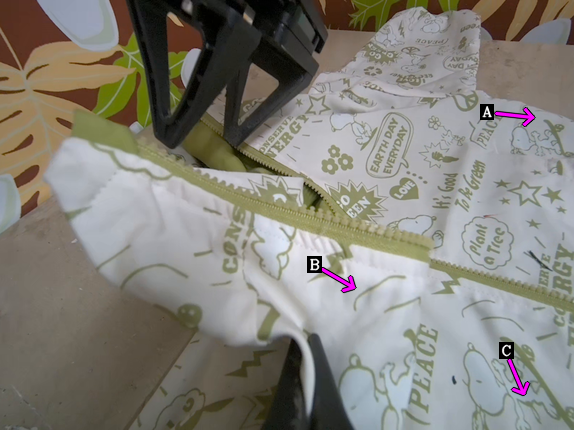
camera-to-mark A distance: 244 millimeters
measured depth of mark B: 105 millimeters
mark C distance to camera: 129 millimeters
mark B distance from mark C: 128 millimeters
